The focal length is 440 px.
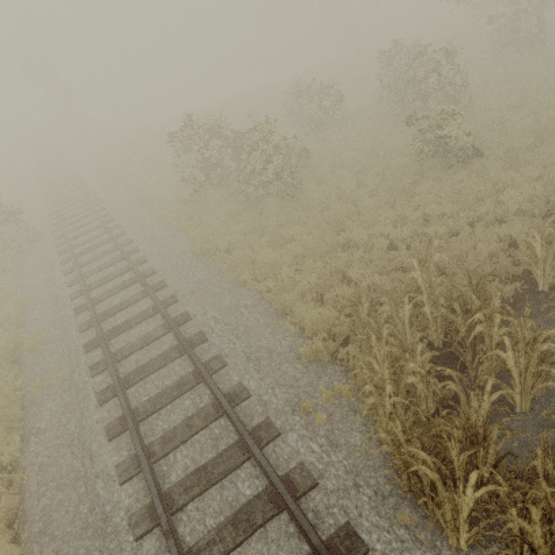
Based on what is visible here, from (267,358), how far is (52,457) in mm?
4383

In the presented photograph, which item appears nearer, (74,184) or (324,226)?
(324,226)

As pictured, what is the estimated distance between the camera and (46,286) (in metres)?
14.7

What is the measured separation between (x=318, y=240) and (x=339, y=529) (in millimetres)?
7270

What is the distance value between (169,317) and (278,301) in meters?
2.60

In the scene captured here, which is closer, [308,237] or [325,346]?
[325,346]

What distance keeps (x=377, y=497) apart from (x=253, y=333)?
168 inches

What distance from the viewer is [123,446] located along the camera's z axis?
7947mm

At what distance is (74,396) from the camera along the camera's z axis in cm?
956

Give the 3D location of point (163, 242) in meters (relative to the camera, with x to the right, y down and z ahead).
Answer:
(-3.95, -1.26, 14.91)

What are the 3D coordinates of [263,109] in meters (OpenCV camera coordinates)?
(-1.07, -12.36, 30.60)

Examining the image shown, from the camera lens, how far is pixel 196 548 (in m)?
6.13

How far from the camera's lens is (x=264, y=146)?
600 inches

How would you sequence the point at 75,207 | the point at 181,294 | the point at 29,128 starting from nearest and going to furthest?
the point at 181,294 → the point at 75,207 → the point at 29,128

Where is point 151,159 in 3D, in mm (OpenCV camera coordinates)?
(-7611, -7168, 25387)

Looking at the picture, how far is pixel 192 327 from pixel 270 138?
958cm

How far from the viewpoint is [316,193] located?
575 inches

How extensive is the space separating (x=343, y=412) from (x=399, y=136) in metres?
12.8

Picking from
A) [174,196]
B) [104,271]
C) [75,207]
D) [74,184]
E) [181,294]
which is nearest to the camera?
[181,294]

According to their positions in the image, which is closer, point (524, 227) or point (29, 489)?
point (29, 489)

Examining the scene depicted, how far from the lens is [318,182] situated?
54.0 ft

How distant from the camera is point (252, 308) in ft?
34.4
